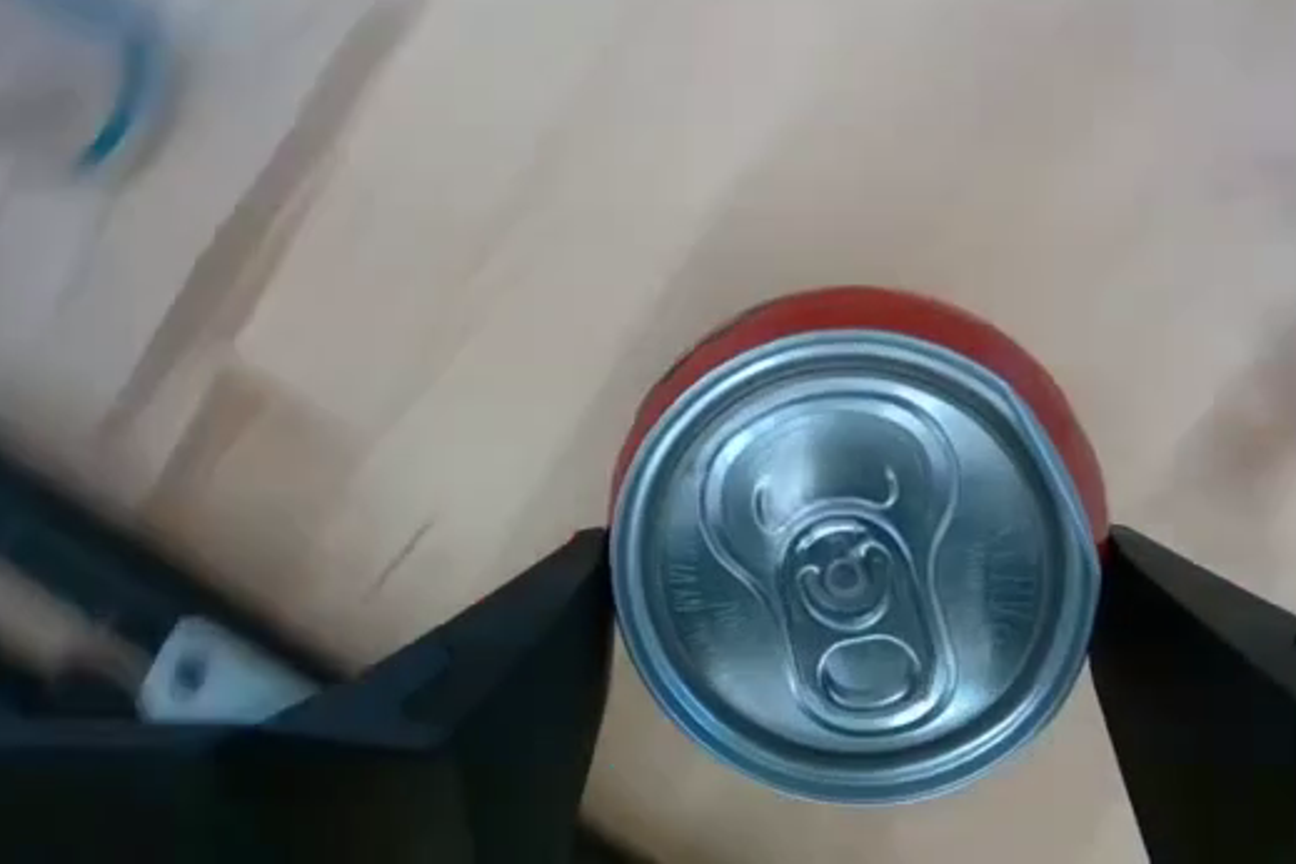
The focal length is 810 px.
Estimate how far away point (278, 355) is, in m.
0.23
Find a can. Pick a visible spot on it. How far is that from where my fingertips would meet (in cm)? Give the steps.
Where the fingertips would meet: pixel (816, 565), depth ~ 11.0 cm
Can: pixel (860, 493), depth ~ 8.8 cm
Ahead = object depth - fingertip depth = 8.8 - 11.0 = -2.2 cm
Right of the fingertips ~ 0.3 cm
Down from the fingertips ~ -1.2 cm
Total distance = sqrt(ahead**2 + right**2 + down**2) = sqrt((-2.2)**2 + 0.3**2 + (-1.2)**2) = 2.5 cm
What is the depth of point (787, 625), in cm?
9.1
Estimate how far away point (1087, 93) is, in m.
0.20
